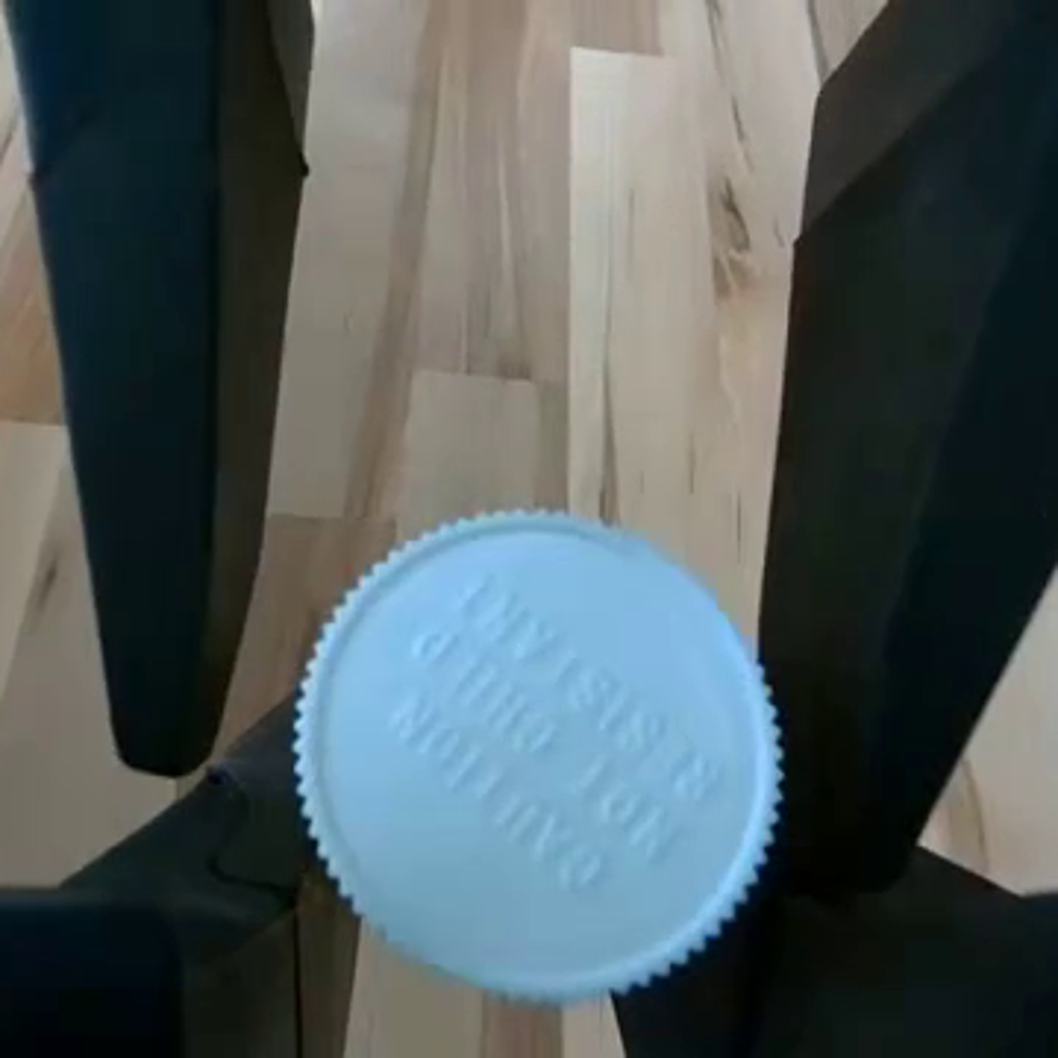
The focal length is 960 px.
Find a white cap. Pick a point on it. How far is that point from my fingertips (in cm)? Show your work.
Where the fingertips would meet: pixel (483, 704), depth ≈ 11.0 cm
White cap: pixel (542, 736), depth ≈ 6.0 cm
Forward = object depth - fingertip depth = 6.0 - 11.0 = -5.0 cm
Right of the fingertips ≈ -0.1 cm
Down from the fingertips ≈ -0.7 cm
Distance = √(forward² + right² + down²) = √((-5.0)² + (-0.1)² + (-0.7)²) = 5.0 cm
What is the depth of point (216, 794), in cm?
7.0
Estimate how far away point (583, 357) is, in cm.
27.2
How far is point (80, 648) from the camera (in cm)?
22.6
